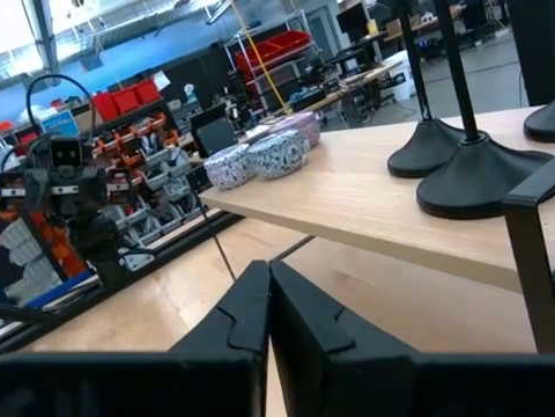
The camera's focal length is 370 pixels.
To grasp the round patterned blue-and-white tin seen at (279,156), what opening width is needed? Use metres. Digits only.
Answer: 0.042
